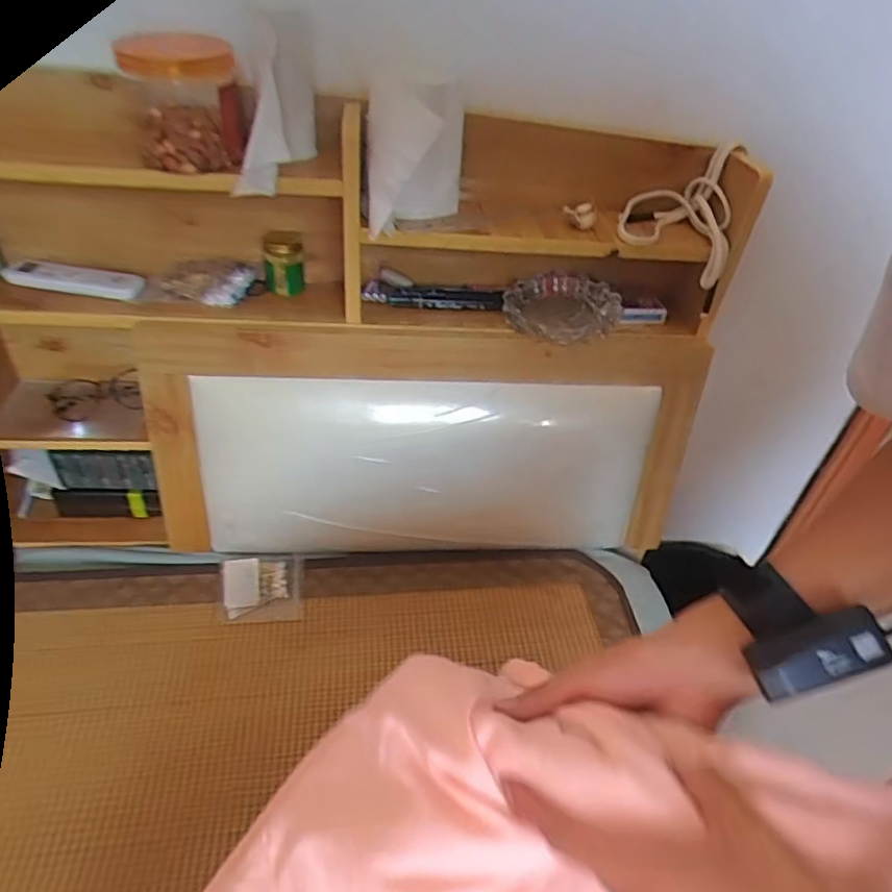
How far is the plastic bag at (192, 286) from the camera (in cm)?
69.9
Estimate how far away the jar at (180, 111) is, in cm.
57.4
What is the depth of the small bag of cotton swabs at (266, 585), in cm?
76.9
